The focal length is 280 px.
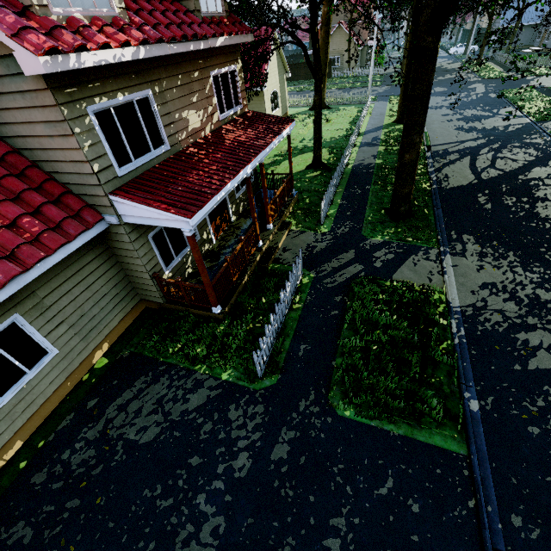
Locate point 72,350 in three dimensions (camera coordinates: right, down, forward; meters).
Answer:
(-5.03, 1.87, 6.84)

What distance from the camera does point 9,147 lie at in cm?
594

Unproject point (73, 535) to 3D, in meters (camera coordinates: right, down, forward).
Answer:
(-3.52, 4.52, 4.80)

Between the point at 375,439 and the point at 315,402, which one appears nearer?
the point at 375,439

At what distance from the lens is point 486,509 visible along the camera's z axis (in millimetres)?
4711

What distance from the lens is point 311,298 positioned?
860 cm

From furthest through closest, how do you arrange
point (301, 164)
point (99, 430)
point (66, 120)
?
1. point (301, 164)
2. point (99, 430)
3. point (66, 120)

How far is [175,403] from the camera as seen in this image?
640 cm

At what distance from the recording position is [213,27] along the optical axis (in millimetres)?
8211

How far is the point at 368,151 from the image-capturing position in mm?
17875

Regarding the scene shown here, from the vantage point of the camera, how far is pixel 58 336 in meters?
6.46

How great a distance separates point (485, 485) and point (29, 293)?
958 centimetres

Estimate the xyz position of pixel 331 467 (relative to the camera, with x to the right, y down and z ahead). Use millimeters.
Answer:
(1075, 3670, 5254)

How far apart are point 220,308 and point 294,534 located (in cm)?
511

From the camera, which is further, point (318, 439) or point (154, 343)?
point (154, 343)

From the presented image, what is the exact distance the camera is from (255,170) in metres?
13.1

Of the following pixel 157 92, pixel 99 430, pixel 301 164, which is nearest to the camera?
pixel 99 430

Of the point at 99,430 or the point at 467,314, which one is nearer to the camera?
the point at 99,430

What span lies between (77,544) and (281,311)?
5.82 m

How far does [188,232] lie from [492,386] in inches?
301

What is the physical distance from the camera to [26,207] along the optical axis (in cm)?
568

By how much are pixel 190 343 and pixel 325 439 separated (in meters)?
4.10

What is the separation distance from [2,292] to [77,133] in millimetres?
3262
